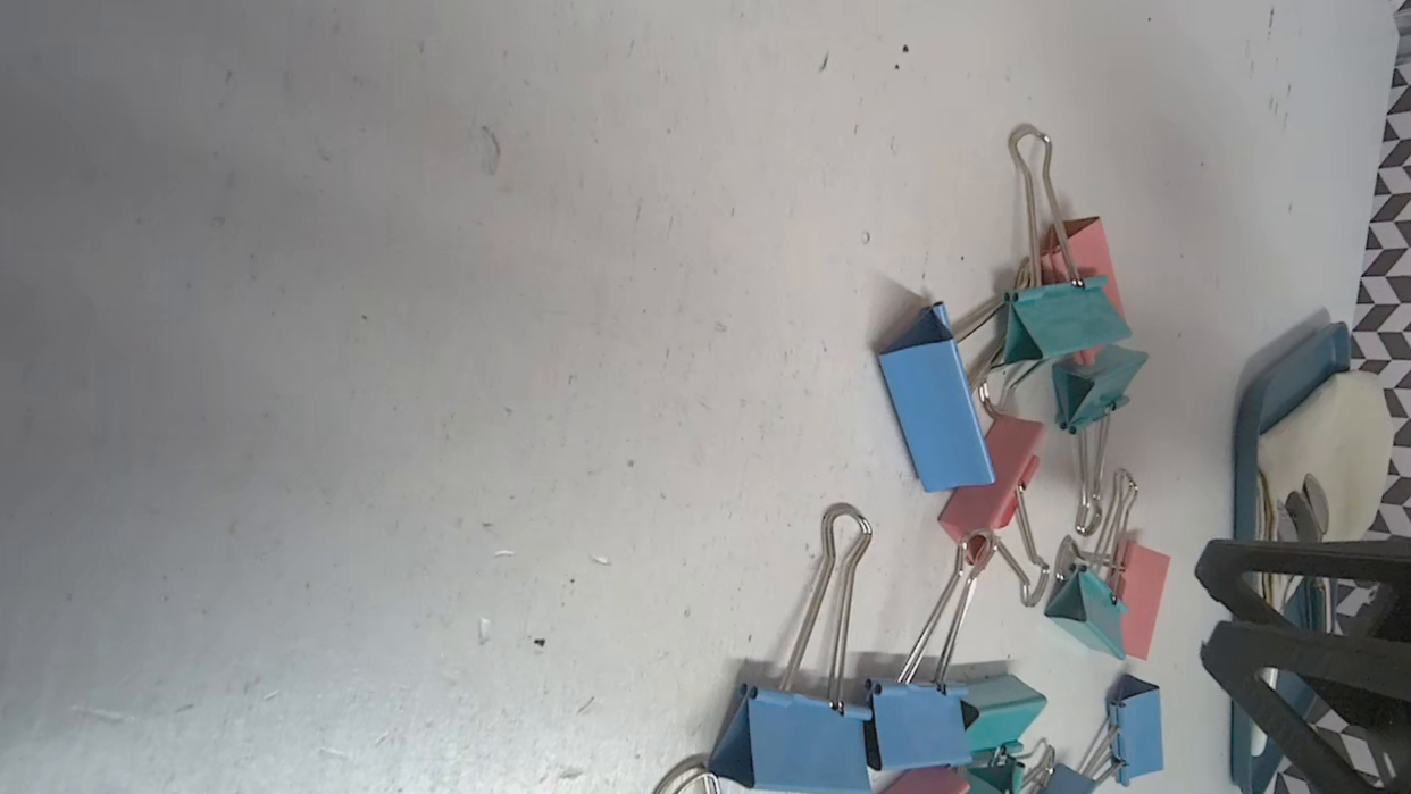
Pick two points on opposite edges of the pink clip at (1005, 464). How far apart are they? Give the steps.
Actual size: about 5.4 cm
Edges: (964, 540), (1030, 420)
Size in pixels = sqrt((1030 - 964)^2 + (540 - 420)^2) = 137 px
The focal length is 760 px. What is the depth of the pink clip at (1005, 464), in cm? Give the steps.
Distance = focal length * actual size / size in pixels = 760 * 5.4 / 137 = 30.0 cm
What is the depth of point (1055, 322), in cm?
28.8
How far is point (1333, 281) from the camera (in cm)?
63.5
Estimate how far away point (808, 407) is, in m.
0.227
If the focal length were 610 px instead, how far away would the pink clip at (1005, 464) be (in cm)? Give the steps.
Distance = focal length * actual size / size in pixels = 610 * 5.4 / 137 = 24.0 cm
